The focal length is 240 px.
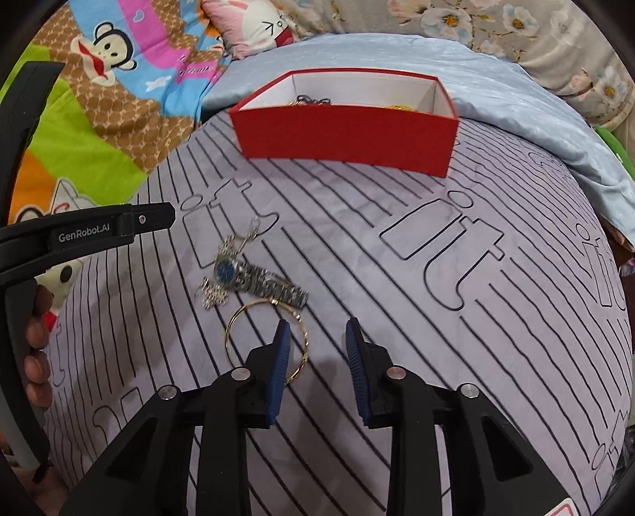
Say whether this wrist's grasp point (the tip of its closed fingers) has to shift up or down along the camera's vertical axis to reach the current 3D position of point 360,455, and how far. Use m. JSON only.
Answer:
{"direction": "down", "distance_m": 0.067}

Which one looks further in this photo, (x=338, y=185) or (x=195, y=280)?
(x=338, y=185)

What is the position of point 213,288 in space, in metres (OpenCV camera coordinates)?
(-0.080, 0.016, 0.174)

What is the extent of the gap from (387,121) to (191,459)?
29.6cm

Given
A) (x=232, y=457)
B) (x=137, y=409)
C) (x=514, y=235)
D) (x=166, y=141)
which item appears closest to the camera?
(x=232, y=457)

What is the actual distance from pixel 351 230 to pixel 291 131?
0.125 metres

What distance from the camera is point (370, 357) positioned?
86mm

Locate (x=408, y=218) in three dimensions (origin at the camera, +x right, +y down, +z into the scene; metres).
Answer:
(0.072, -0.039, 0.186)

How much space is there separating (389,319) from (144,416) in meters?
0.139

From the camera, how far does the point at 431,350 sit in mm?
133

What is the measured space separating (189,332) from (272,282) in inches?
2.90

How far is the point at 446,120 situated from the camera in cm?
15.9

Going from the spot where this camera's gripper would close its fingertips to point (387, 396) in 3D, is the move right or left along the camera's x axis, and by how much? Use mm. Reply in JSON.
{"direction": "right", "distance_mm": 21}

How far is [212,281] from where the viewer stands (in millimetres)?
178

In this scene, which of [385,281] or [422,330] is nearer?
[422,330]

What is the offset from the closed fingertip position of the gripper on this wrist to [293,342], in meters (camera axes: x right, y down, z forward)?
(-0.017, 0.010, 0.018)

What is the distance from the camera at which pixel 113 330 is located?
162 millimetres

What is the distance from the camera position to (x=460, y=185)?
7.99 inches

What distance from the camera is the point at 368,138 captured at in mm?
203

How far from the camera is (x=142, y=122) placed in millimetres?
325

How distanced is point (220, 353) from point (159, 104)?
1.661ft

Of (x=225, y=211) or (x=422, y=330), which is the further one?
(x=225, y=211)

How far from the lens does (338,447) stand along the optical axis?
110 mm

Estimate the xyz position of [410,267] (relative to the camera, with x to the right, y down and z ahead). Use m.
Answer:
(0.064, 0.000, 0.164)

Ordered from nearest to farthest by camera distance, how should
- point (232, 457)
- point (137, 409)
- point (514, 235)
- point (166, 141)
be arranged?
1. point (232, 457)
2. point (137, 409)
3. point (514, 235)
4. point (166, 141)

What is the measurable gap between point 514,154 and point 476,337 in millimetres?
281

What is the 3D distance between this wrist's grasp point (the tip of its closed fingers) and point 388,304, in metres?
0.051
